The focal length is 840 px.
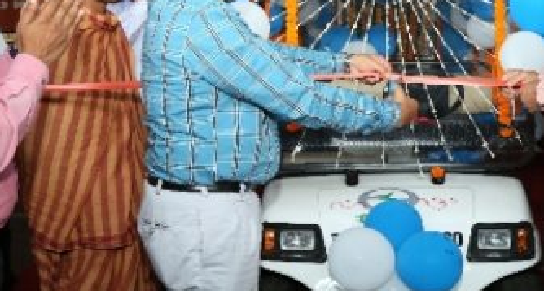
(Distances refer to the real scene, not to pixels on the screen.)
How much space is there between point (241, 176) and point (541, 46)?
1.17 metres

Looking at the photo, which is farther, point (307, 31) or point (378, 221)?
point (307, 31)

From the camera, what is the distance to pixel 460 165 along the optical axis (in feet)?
9.79

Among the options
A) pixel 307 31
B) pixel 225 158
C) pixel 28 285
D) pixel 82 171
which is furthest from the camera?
pixel 28 285

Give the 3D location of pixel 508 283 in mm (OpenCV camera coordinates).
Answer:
(775, 456, 2704)

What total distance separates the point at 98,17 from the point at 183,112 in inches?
31.8

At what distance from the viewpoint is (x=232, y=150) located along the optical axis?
7.81 feet

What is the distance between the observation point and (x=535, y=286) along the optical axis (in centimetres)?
268

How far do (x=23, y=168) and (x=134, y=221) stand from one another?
0.40 meters

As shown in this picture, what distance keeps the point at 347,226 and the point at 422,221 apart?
0.80ft

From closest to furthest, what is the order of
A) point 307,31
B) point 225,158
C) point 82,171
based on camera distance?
point 225,158, point 82,171, point 307,31

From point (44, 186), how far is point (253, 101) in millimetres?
910

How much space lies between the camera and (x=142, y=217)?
8.44 feet

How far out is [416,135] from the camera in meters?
3.11

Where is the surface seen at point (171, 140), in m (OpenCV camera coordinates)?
(-0.28, -0.02, 2.41)

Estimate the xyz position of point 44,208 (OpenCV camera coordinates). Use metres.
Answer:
(-0.73, 0.20, 2.87)

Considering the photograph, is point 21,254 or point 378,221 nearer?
point 378,221

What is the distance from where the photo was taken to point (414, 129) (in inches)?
123

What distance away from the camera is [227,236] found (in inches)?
94.2

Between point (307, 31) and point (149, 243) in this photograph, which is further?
point (307, 31)

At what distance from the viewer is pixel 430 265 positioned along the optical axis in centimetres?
243

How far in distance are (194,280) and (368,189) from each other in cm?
74

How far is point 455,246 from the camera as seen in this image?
252 cm
